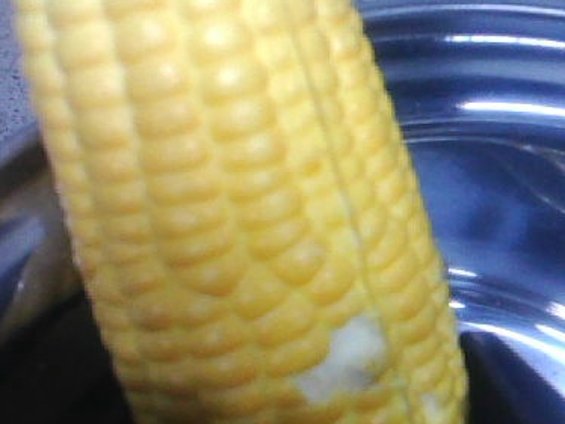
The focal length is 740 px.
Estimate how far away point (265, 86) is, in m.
0.082
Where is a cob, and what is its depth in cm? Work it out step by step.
Position in the image: (257, 258)
Edge pixels: (84, 277), (413, 175)
Size in the image = √((413 − 84)² + (277 − 175)²) = 344 px
True size ≈ 4.2 cm
Depth = focal length × true size / size in the image = 740 × 4.2 / 344 = 9.0 cm
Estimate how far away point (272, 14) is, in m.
0.083
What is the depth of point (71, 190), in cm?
8.5
